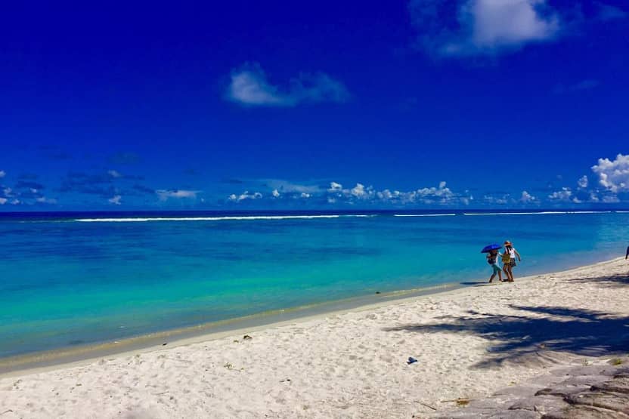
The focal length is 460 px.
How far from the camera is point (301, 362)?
818 cm

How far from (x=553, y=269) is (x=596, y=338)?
14981 millimetres

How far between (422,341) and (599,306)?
17.9ft

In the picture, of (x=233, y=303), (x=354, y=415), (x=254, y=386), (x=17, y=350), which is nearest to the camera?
(x=354, y=415)

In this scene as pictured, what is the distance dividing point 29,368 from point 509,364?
343 inches

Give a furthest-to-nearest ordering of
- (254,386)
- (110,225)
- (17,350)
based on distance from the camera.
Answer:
(110,225)
(17,350)
(254,386)

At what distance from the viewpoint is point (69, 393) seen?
694cm

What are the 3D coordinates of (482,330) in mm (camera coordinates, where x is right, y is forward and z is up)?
(3512, 9656, -2525)

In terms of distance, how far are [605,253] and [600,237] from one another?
16.1 metres

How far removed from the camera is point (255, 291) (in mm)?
16766

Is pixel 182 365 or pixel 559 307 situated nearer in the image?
pixel 182 365

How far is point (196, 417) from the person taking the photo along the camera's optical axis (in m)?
6.02

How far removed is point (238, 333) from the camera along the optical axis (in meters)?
10.8

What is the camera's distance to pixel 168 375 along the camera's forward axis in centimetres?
763

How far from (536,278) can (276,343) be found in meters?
12.7

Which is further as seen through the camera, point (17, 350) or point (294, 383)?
point (17, 350)

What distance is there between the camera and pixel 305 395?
6.61 metres

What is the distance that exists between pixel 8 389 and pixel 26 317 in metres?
6.64

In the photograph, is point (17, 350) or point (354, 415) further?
point (17, 350)

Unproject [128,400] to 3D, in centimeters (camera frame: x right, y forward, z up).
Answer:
(-265, 660, -273)

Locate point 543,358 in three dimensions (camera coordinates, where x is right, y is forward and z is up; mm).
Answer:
(3730, 7543, -2441)

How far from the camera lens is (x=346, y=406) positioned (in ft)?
20.1

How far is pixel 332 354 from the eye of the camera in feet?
28.0
